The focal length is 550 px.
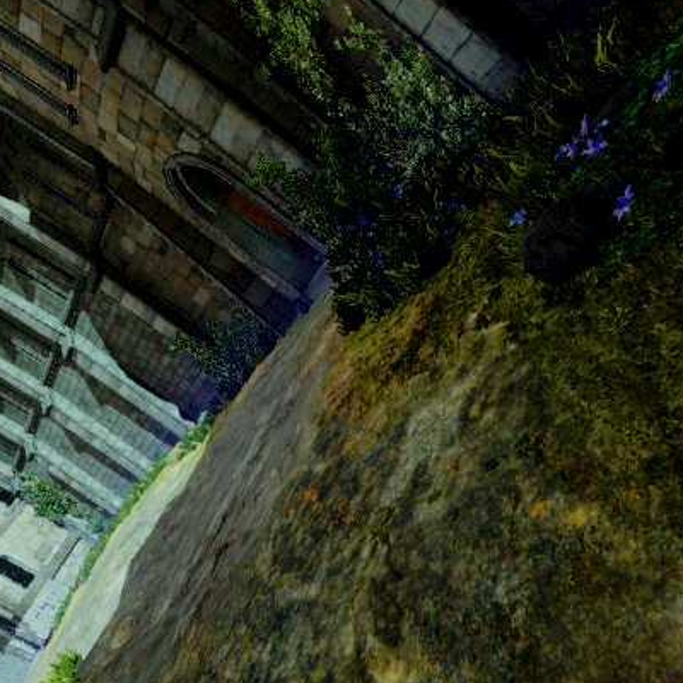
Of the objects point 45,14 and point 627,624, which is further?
point 45,14

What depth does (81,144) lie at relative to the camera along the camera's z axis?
38.2 feet

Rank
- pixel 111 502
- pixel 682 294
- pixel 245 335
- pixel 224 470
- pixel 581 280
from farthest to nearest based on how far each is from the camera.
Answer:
pixel 111 502
pixel 245 335
pixel 224 470
pixel 581 280
pixel 682 294

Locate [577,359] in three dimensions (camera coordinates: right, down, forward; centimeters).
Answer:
(90, 7, 225)

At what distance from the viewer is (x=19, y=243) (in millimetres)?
15956

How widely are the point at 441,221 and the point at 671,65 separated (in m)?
2.24

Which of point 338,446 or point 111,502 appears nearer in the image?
point 338,446

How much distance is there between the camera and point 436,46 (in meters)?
5.81

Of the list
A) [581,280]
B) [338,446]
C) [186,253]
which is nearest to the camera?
[581,280]

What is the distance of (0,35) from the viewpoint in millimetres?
9518

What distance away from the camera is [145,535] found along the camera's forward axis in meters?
10.8

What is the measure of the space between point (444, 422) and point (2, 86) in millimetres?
12933

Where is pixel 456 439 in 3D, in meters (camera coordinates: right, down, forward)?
(0.52, 0.46, 2.65)

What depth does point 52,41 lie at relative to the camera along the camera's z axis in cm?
933

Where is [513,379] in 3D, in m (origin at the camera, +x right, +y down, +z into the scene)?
(0.74, 0.17, 2.53)

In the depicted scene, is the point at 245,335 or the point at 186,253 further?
the point at 245,335

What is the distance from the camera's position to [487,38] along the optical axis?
530 cm

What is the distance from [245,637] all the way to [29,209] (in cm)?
1562

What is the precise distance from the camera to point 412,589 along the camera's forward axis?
7.54 ft

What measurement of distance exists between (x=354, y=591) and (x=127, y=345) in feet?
53.6

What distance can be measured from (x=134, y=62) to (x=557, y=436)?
9.17 meters

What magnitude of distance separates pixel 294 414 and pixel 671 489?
4.69m

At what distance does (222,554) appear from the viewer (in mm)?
5243
